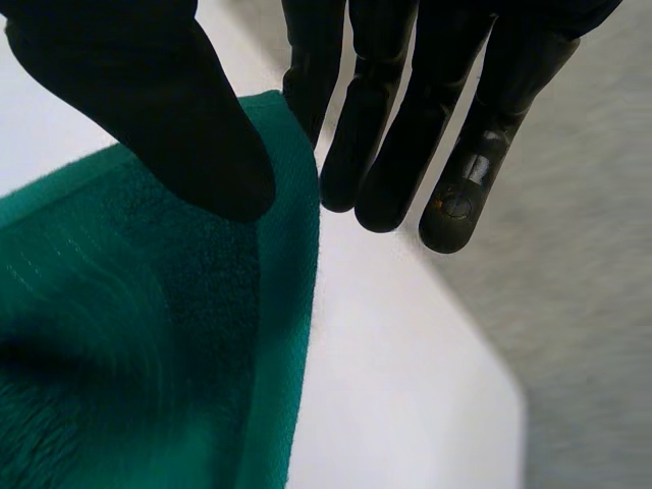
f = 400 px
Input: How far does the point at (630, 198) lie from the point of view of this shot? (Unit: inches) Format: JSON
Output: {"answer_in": 21.3}
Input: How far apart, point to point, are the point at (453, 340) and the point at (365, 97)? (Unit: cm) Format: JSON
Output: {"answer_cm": 56.3}
